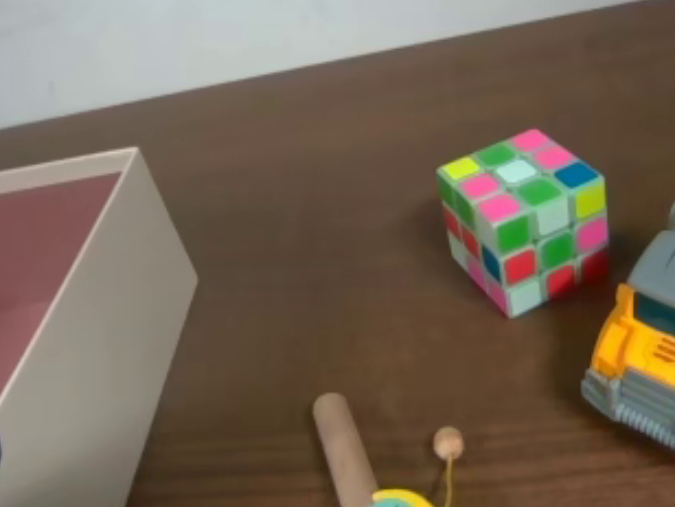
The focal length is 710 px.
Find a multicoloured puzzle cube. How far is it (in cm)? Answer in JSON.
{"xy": [522, 192], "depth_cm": 31.3}
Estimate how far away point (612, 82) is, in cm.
48.7
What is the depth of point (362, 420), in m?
0.301
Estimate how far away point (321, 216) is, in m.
0.435
